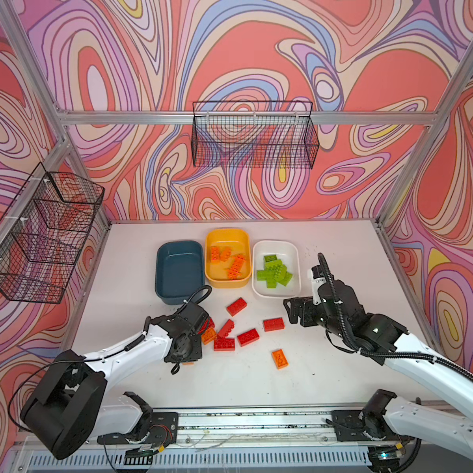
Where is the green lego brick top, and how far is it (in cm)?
(274, 267), 105.8 cm
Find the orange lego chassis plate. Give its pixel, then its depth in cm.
(235, 267), 106.1 cm
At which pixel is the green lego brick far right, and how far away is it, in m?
(285, 280), 1.024 m
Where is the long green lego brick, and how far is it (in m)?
(262, 275), 1.043 m
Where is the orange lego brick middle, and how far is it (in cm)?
(280, 360), 85.8 cm
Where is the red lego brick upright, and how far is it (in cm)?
(229, 324), 91.4 cm
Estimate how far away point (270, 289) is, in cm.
102.8
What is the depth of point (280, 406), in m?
0.801
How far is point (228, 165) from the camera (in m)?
1.101
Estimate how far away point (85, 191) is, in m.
0.895
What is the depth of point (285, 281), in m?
1.030
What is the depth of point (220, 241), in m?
1.159
